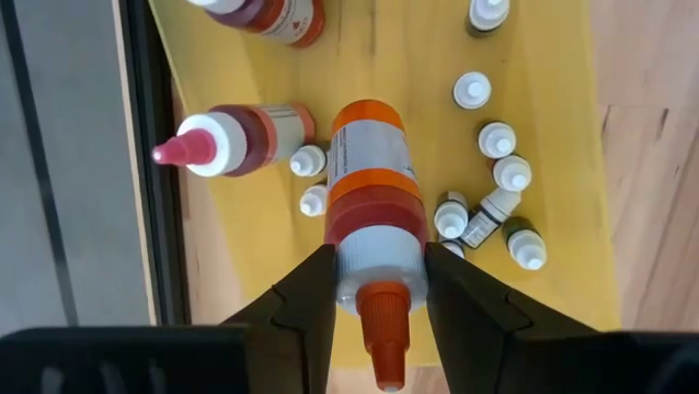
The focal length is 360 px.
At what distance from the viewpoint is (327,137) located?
0.772 feet

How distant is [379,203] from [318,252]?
0.022 m

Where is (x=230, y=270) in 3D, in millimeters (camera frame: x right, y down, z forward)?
(-96, 59, 286)

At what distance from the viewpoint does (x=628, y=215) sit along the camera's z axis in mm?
197

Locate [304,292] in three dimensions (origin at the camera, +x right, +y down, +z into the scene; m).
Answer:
(-0.009, 0.020, 0.073)

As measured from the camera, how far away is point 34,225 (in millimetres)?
1469

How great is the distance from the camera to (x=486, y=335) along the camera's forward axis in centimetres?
6.6

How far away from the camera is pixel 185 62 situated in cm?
20.0

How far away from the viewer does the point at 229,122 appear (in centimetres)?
15.5

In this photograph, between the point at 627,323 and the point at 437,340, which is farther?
the point at 627,323

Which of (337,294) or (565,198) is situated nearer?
(337,294)

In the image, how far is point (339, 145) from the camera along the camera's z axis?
0.447 feet

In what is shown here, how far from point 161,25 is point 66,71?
1.362 meters

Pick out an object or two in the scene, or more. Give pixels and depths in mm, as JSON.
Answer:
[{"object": "white shoulder", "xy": [376, 272], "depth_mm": 90}, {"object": "larger pink-capped bottle", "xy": [236, 142], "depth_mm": 156}]

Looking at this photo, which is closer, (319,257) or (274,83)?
(319,257)

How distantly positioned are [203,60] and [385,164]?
171 mm

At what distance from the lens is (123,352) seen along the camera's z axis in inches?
1.37

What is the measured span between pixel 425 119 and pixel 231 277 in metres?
0.195
